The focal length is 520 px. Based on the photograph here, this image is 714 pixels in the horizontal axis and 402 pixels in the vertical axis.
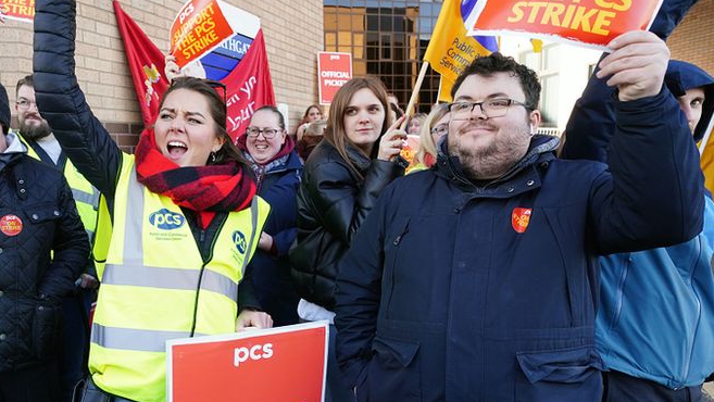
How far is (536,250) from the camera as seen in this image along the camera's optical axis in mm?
1464

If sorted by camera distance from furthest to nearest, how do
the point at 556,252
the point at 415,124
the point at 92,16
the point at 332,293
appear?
the point at 415,124 > the point at 92,16 > the point at 332,293 > the point at 556,252

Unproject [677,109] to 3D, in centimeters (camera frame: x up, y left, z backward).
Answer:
(21, -74, -128)

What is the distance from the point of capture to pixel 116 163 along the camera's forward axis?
182 cm

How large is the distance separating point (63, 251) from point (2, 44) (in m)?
2.04

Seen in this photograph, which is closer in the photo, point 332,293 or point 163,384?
point 163,384

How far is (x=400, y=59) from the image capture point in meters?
19.4

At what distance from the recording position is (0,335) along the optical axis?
6.67ft

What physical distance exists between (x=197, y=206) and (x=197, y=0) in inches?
99.3

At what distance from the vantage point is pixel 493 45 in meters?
3.43

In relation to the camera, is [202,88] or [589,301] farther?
[202,88]

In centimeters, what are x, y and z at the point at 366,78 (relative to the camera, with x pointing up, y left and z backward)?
(63, -4, -272)

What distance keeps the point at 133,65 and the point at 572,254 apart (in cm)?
422

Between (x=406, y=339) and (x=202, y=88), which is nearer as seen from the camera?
(x=406, y=339)

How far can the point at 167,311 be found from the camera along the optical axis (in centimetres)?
168

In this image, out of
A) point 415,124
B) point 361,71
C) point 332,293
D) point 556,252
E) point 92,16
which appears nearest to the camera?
point 556,252

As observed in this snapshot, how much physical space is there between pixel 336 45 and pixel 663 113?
17996 millimetres

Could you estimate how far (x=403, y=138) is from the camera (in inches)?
95.4

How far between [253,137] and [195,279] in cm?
211

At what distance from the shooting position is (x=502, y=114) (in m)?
1.59

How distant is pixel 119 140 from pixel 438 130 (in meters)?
3.20

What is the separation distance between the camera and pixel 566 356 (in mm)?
1432

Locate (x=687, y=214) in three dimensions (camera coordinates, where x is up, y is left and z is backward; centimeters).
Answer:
(-3, -78, -132)
